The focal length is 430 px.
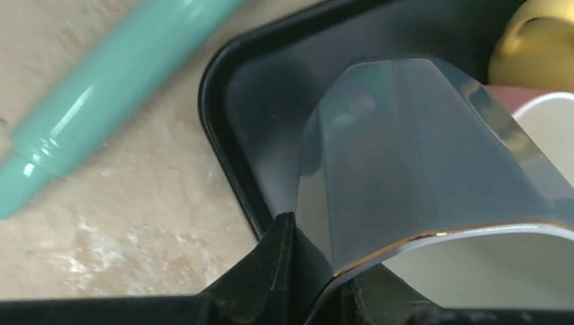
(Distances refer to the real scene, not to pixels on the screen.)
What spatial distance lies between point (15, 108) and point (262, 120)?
122 millimetres

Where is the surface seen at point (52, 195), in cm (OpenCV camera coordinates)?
(-12.1, 1.7, 23.2)

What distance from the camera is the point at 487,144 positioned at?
117 millimetres

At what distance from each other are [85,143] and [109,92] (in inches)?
1.05

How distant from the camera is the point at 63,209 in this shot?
0.236 metres

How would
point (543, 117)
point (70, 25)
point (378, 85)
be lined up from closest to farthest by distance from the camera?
point (378, 85) → point (543, 117) → point (70, 25)

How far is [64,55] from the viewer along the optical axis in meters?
0.219

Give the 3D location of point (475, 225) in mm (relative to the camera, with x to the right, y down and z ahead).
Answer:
(42, 14, 92)

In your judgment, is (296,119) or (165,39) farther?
(296,119)

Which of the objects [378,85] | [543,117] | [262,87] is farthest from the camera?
[262,87]

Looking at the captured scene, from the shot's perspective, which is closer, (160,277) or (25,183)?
(25,183)

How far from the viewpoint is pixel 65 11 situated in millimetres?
214

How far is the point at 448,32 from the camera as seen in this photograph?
27.5 centimetres

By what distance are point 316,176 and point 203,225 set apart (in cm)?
14.4

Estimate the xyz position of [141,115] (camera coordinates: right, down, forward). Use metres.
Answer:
(-0.076, -0.025, 0.235)

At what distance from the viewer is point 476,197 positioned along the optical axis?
3.93 inches

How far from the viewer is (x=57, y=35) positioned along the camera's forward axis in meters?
0.216

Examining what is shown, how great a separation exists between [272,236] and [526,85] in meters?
0.211

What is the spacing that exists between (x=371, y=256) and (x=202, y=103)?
5.85 inches

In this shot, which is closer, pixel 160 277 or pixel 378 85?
pixel 378 85

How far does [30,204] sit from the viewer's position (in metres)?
0.230

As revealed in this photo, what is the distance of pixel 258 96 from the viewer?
24.9 cm

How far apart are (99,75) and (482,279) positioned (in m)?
0.178
